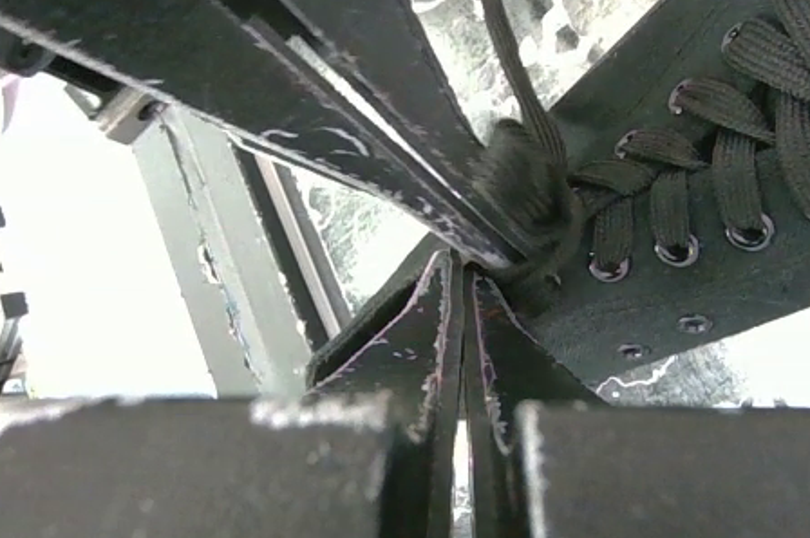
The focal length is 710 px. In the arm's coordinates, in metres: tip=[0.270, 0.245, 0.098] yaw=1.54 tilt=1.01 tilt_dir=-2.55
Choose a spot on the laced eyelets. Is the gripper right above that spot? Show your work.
Laced eyelets: at (751, 233)
Where the gripper would land: (544, 261)
Gap right in the image: about 0.045 m
Gap up in the image: about 0.010 m
Image right, in the arm's axes = (cos(yaw), sin(yaw)) = (cos(1.54), sin(1.54)) = (0.031, 1.000)
Image up, in the arm's axes = (-sin(yaw), cos(yaw)) = (-1.000, 0.031)
Move = gap right * image right + gap up * image up = 0.045 * (0.031, 1.000) + 0.010 * (-1.000, 0.031) = (-0.009, 0.045) m
Goal = tip + move = (0.270, 0.245) + (-0.009, 0.045) = (0.261, 0.290) m
Distance to move = sqrt((-0.009)^2 + 0.045^2) = 0.046 m
Lined up (within 0.02 m)? 0.046 >= 0.02, so no
